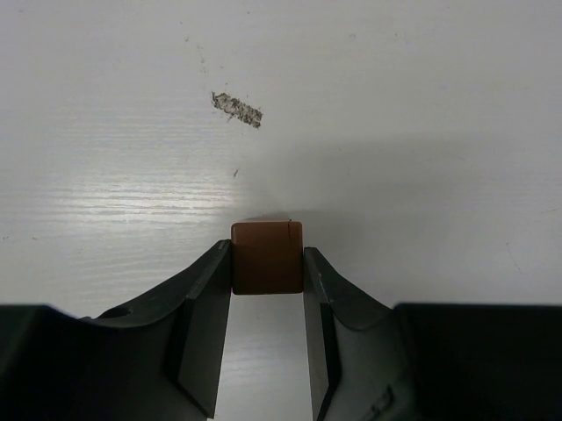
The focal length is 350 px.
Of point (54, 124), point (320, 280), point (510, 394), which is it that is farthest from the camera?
point (54, 124)

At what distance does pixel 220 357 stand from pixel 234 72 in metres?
0.151

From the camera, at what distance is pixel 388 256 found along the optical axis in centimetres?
20.6

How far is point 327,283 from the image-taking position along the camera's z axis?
9.8cm

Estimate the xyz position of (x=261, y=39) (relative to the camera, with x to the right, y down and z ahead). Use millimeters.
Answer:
(-11, -100, 196)

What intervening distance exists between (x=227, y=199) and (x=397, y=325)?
0.166m

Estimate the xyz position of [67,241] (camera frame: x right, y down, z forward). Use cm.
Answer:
(-12.1, 1.6, 19.4)

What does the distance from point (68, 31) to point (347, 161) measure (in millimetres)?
172

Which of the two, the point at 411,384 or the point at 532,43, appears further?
the point at 532,43

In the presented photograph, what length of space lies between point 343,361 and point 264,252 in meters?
0.084

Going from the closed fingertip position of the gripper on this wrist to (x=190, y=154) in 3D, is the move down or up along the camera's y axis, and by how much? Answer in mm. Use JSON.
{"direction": "up", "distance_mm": 50}

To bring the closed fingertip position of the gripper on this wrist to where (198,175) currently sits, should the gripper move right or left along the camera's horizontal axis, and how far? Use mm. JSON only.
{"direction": "left", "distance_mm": 41}

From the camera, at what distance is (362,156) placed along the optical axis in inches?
7.98

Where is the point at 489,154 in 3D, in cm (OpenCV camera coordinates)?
(12.7, -3.6, 20.8)

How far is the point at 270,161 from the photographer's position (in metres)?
0.199

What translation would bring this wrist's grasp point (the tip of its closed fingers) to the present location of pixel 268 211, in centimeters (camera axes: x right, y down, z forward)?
(-0.1, -1.8, 5.1)

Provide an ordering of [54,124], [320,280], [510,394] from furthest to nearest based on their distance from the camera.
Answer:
[54,124], [320,280], [510,394]

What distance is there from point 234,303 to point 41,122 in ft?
0.489

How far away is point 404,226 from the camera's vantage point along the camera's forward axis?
206 mm

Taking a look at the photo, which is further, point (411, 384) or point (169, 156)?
point (169, 156)

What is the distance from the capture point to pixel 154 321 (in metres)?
0.062

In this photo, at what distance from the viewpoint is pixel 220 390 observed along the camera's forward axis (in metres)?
0.204

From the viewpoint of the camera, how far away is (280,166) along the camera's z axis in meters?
0.200

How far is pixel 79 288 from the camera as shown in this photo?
19.6 cm

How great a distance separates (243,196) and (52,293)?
4.82 inches

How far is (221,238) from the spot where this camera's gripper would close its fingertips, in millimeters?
58

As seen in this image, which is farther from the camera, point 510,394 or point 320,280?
point 320,280
